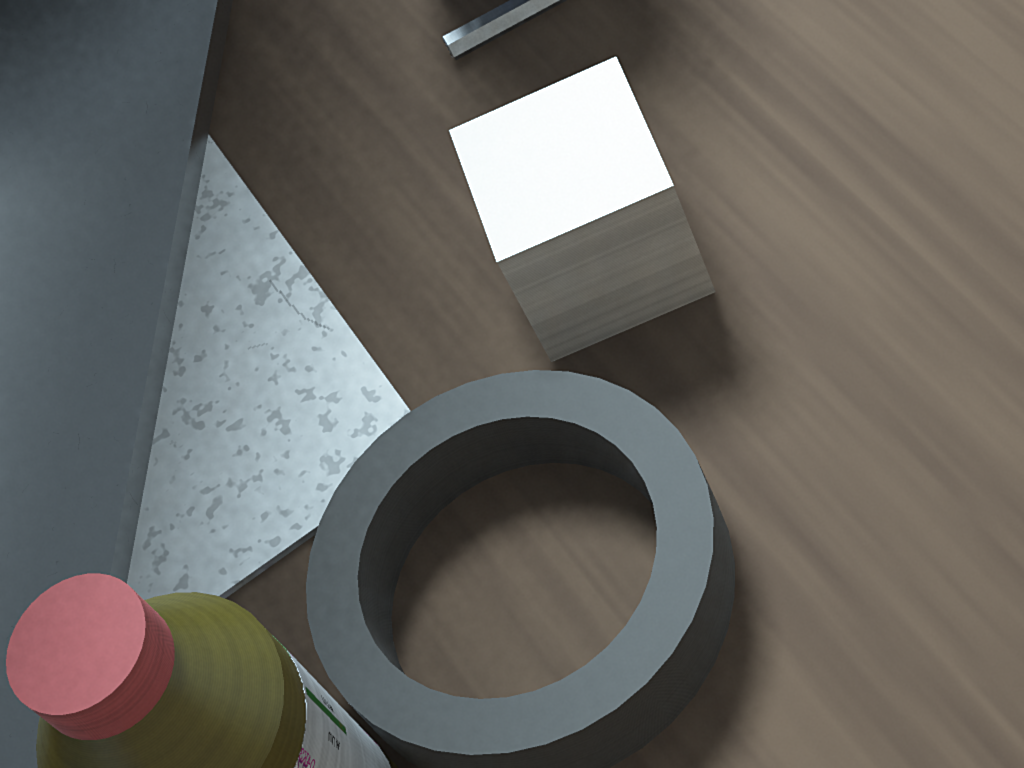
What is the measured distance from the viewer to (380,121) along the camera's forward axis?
60.7cm

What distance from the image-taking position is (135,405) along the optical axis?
562 mm

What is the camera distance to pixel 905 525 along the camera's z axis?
1.587 ft

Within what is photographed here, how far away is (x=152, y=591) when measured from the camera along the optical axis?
538 millimetres

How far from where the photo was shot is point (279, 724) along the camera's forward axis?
410 millimetres

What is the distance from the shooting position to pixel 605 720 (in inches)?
17.98

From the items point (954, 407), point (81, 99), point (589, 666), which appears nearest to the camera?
point (589, 666)

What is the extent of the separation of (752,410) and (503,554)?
74mm

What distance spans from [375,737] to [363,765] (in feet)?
0.152

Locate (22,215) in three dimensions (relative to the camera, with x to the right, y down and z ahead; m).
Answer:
(-0.150, -0.052, 0.616)

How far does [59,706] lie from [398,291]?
8.37 inches

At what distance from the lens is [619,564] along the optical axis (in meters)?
0.502

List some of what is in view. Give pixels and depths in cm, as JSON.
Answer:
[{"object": "cube", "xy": [581, 210], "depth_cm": 50.3}]

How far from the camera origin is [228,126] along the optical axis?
626 mm

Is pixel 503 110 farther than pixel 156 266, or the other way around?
pixel 156 266

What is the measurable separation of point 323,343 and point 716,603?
15.1cm

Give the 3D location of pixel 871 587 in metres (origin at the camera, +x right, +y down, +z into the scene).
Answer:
(0.086, 0.048, 0.478)

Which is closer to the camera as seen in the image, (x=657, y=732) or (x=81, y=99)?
(x=657, y=732)
